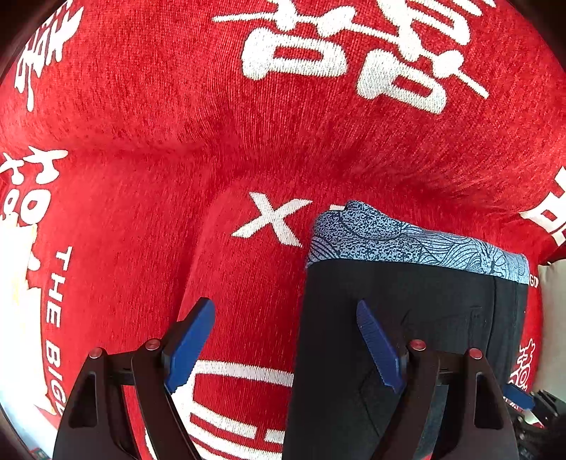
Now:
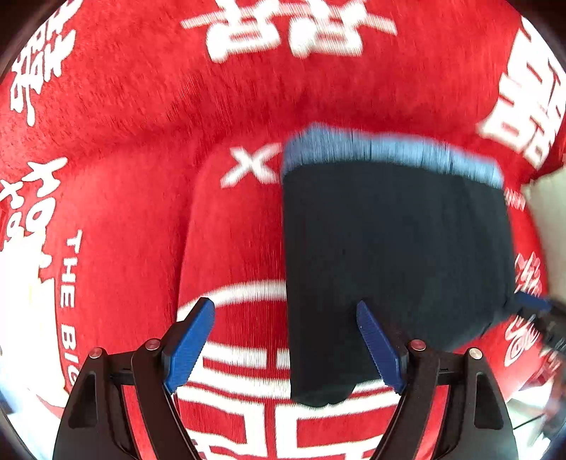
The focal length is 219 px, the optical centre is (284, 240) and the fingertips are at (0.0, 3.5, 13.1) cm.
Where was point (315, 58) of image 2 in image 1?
[384, 105]
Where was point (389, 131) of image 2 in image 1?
[434, 203]
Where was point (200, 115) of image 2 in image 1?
[219, 142]
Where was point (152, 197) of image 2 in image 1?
[152, 228]
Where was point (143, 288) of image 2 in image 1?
[130, 335]
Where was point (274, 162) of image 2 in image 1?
[300, 223]
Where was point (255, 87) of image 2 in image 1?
[296, 124]
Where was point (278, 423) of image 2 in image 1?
out of view
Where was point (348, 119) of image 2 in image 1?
[394, 184]
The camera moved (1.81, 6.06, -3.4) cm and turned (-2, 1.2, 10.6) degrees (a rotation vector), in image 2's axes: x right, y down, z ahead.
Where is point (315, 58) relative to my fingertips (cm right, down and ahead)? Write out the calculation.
Match in image 1: (384, 105)
Lens distortion: too large to triangulate
Depth ≈ 14.8 cm
Right of the camera ≈ 2.9 cm
Down from the camera ≈ -16.6 cm
Offset = (right, down, depth) − fingertips = (2.9, -16.6, 14.8) − (0.0, 3.5, 13.1) = (2.9, -20.1, 1.7) cm
If I closed now, would that point be between the fingertips? no
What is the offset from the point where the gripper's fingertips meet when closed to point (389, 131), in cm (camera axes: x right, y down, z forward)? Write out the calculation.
Match in image 1: (434, 203)
Lens distortion: too large to triangulate
Depth ≈ 23.8 cm
Right of the camera ≈ 13.8 cm
Down from the camera ≈ -14.3 cm
Offset = (right, down, depth) − fingertips = (13.8, -14.3, 23.8) − (0.0, 3.5, 13.1) = (13.8, -17.8, 10.7) cm
If I closed now, would that point be between the fingertips? no
